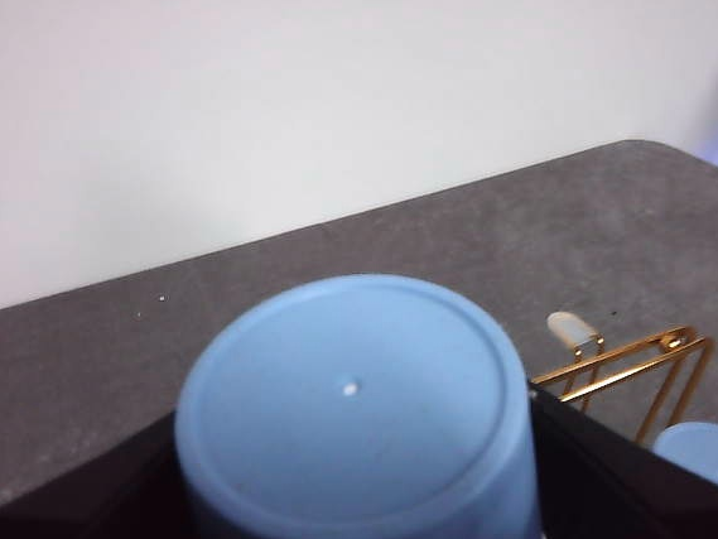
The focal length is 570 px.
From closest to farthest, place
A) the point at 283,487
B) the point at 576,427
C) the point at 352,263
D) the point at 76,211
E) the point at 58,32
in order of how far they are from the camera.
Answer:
1. the point at 283,487
2. the point at 576,427
3. the point at 58,32
4. the point at 76,211
5. the point at 352,263

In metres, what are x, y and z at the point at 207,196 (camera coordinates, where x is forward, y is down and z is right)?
(0.608, -0.077, -0.159)

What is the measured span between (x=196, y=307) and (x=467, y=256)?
29.3cm

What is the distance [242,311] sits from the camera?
0.57 meters

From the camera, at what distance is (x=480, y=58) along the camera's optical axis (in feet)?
2.24

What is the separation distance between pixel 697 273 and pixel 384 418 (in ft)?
2.07

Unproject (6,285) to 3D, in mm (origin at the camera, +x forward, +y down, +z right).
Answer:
(562, 16, -339)

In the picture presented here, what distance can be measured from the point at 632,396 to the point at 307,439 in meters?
0.46

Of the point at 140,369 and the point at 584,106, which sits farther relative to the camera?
the point at 584,106

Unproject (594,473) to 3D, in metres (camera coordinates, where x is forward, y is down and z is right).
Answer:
(0.091, 0.033, 0.038)

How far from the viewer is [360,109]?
0.64 metres

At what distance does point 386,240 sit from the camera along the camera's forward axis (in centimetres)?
66.5

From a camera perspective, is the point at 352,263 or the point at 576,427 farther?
the point at 352,263

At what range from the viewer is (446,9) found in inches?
24.71

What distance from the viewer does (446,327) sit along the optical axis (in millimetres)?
99

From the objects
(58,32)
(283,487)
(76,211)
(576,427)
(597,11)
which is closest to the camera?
(283,487)

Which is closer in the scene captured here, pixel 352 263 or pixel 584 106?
pixel 352 263

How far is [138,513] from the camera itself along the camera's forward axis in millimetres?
89

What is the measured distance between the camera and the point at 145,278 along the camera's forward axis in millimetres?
612

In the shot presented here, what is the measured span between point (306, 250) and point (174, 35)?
251 millimetres

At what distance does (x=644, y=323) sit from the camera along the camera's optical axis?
540 millimetres

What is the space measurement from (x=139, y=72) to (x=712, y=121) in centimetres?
92.1

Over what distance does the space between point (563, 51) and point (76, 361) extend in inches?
26.16
